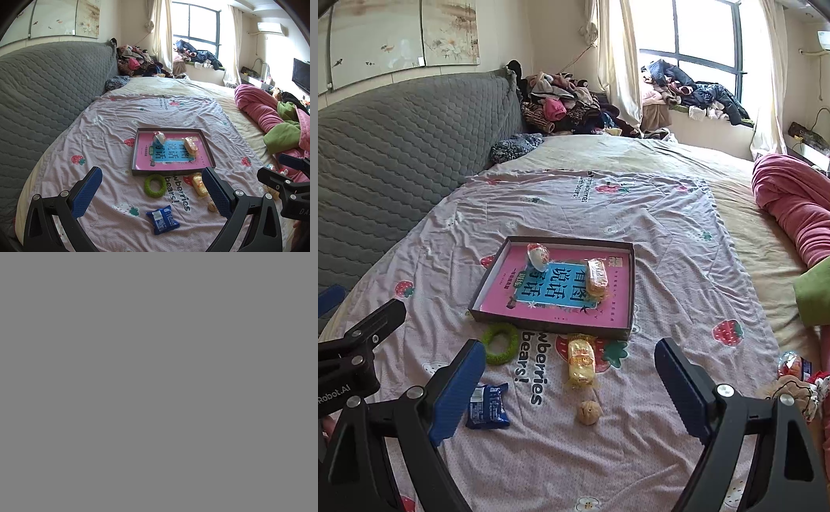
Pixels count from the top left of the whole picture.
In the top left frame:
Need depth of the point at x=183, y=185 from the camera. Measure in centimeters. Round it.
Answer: About 36 cm.
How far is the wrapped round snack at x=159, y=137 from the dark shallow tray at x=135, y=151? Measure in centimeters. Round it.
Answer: About 11 cm.
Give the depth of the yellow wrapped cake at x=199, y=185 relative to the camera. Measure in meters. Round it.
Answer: About 0.33 m.
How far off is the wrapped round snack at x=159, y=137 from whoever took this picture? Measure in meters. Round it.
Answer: About 0.48 m.
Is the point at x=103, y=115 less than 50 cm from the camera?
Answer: No.
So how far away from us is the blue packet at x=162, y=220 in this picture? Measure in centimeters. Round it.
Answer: About 25 cm.
